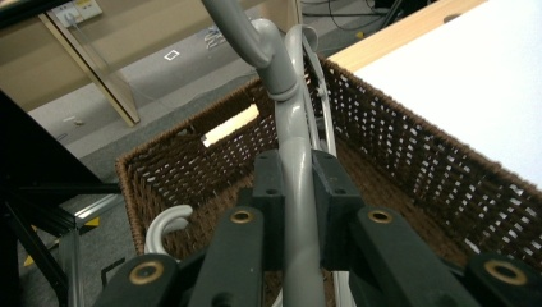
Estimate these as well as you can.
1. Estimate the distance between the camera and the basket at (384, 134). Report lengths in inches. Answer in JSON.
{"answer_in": 11.6}
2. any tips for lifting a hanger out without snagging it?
grip it firmly and lift slowly
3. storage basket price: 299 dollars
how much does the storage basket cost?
the storage basket costs 299 dollars.
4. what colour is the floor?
the floor is grey.
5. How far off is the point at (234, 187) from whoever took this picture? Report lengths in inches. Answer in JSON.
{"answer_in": 14.6}
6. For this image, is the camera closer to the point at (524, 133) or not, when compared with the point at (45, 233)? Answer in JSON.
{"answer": true}
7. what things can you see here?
i can see a woven basket, some grey plastic hangers, a dark gripper, a carpeted floor and a white surface off to the right.
